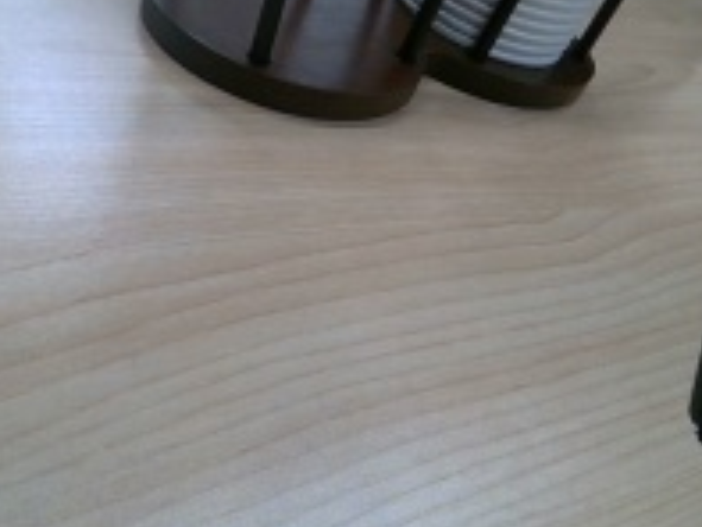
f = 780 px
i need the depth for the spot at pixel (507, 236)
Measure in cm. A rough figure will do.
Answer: 25
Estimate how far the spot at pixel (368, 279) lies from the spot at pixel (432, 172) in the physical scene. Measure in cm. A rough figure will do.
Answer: 7
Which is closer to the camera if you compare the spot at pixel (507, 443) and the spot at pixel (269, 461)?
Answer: spot at pixel (269, 461)
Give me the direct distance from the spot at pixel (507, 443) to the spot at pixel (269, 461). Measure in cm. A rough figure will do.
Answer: 6
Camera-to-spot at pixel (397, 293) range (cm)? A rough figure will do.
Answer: 21
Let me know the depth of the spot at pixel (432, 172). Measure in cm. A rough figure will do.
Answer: 26
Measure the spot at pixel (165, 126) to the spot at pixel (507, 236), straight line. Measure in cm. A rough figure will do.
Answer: 11
